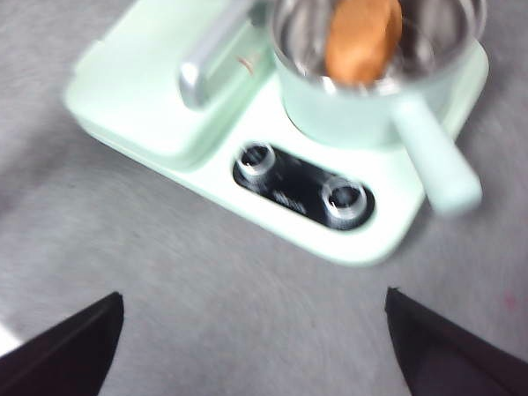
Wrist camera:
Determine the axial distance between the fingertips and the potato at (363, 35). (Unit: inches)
9 in

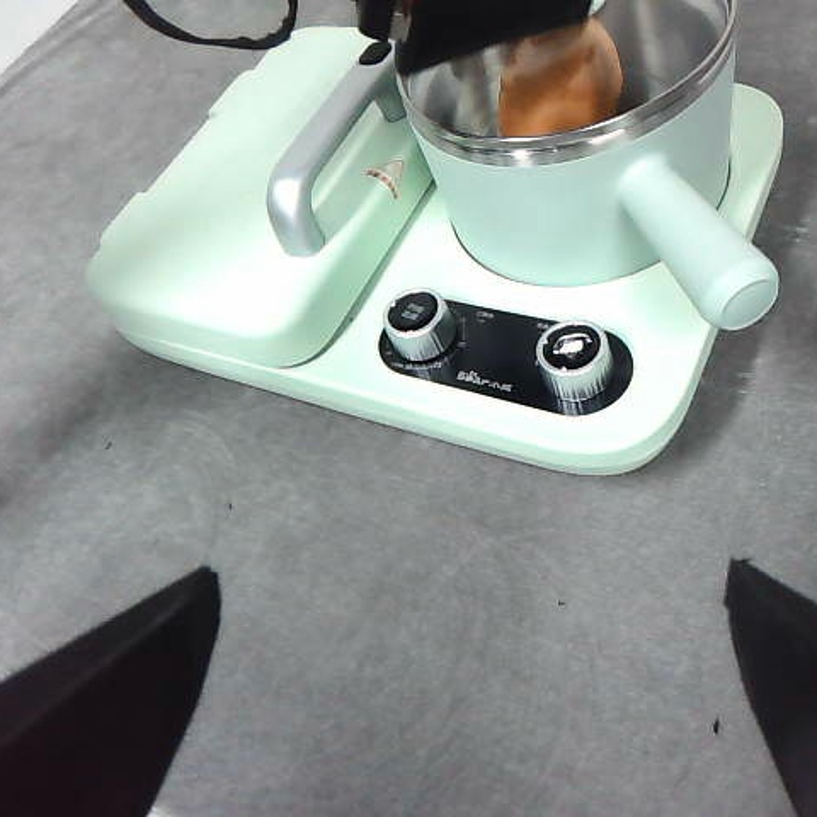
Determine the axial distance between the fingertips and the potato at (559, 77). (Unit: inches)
11 in

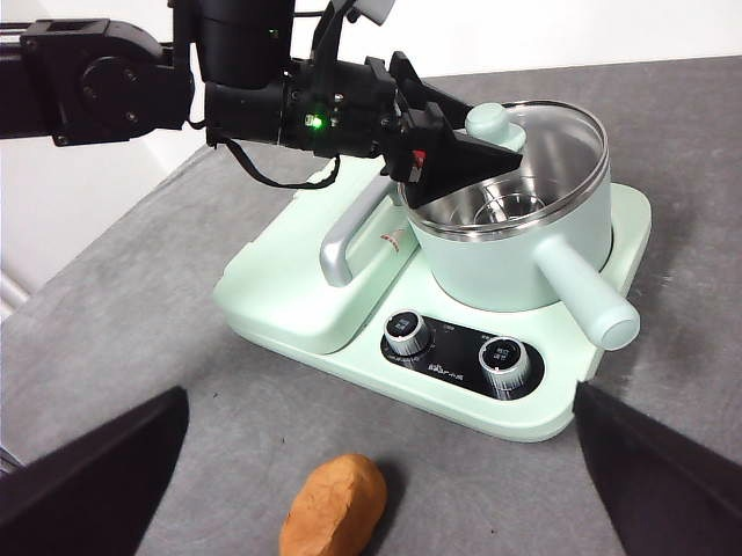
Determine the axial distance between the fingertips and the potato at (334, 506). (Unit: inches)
7 in

